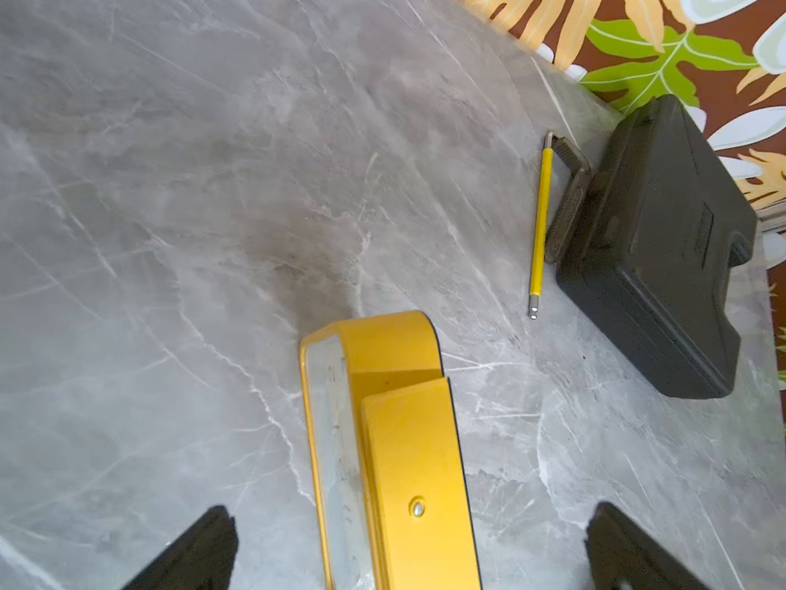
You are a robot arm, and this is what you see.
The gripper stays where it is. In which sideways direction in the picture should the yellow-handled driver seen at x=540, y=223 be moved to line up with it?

left

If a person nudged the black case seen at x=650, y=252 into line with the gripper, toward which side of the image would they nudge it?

left

